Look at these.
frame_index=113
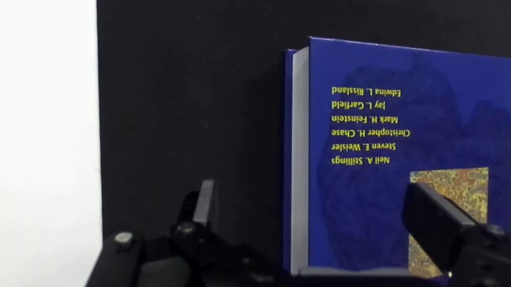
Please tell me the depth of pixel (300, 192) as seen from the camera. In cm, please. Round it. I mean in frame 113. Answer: About 21 centimeters.
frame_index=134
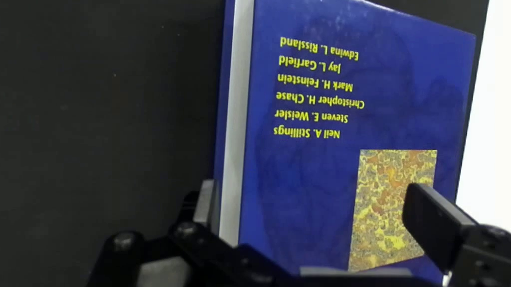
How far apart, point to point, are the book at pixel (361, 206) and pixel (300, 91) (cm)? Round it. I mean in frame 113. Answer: About 8 centimeters.
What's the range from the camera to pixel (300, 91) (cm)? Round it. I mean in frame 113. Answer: About 21 centimeters.
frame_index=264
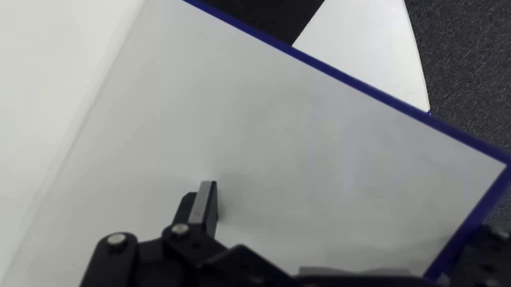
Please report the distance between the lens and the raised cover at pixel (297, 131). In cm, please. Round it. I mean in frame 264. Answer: About 15 centimeters.
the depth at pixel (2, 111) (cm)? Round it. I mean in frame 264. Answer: About 20 centimeters.
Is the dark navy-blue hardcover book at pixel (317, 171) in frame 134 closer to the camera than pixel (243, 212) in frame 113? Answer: Yes.
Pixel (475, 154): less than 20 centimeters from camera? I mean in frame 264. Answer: Yes.
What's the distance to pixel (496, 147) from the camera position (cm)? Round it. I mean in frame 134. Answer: About 35 centimeters.
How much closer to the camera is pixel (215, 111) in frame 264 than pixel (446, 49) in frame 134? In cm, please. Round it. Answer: 6 centimeters.
